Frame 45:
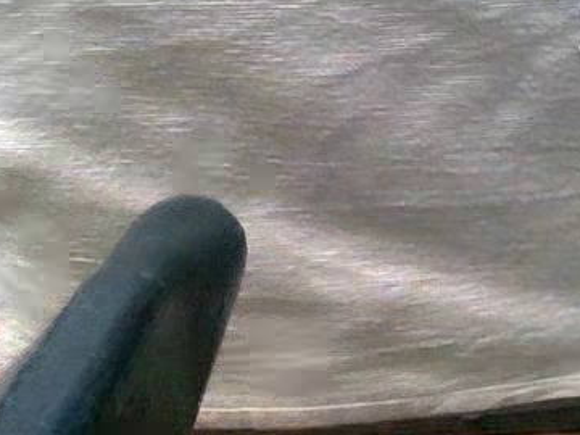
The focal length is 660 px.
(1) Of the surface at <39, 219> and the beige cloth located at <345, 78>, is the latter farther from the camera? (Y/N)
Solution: N
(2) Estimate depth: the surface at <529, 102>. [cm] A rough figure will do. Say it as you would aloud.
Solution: Twenty-five centimetres
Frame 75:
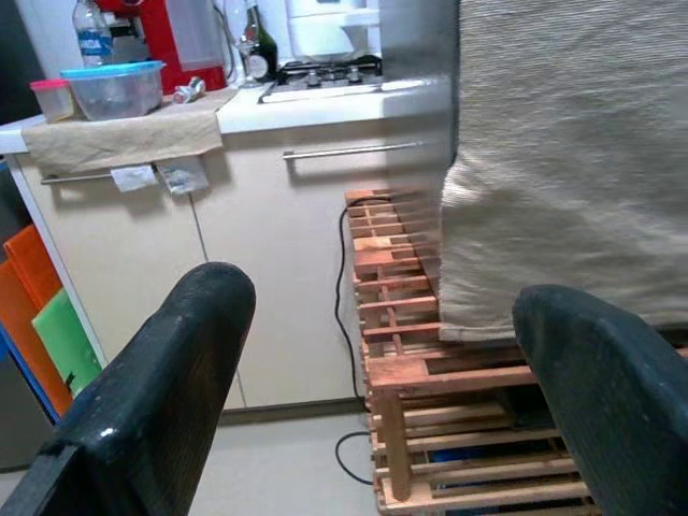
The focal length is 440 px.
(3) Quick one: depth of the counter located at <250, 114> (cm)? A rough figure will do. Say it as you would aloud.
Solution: Seventy-four centimetres
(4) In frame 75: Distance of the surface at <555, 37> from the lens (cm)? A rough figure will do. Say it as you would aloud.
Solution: Twenty-seven centimetres
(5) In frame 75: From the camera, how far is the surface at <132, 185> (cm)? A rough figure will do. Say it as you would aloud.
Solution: Seventy-seven centimetres
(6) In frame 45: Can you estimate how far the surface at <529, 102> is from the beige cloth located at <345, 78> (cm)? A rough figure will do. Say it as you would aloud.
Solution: Seven centimetres
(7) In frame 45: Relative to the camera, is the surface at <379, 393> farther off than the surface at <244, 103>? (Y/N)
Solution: Y
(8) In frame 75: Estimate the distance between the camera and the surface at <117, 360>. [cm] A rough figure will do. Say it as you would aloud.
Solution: Seven centimetres
